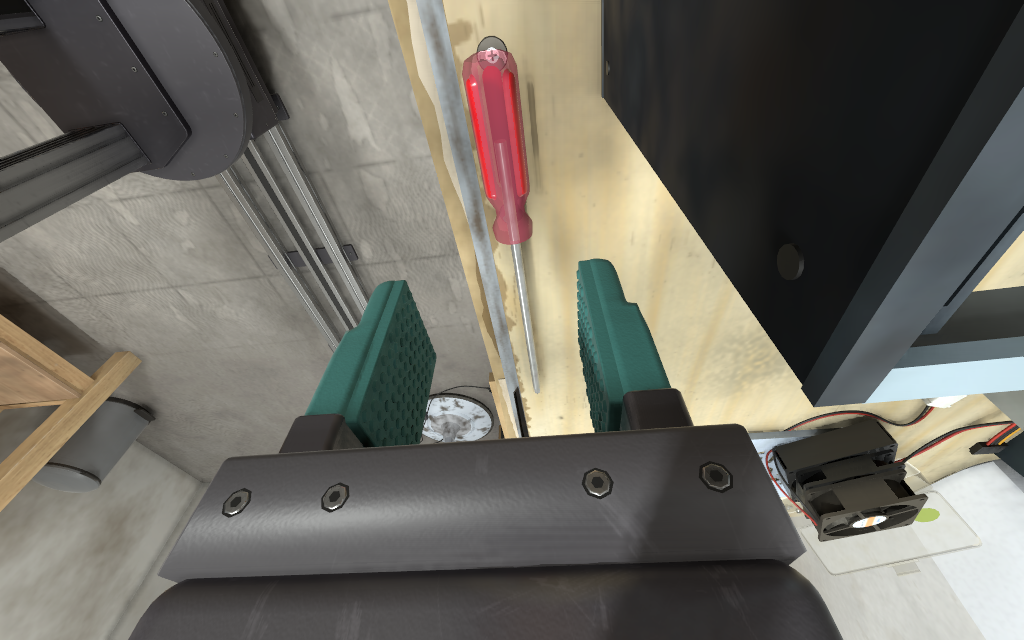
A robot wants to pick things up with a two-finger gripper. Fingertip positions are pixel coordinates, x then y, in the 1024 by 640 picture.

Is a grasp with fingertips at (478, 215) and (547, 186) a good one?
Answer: Yes

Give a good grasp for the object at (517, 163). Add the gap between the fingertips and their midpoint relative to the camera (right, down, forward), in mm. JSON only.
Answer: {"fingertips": [[473, 195], [546, 182]], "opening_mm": 41, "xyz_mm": [-1, -71, 205]}

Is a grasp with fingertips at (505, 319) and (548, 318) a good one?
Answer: Yes

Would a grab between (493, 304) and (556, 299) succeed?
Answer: Yes

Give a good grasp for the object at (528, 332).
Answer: [[509, 324], [547, 321]]

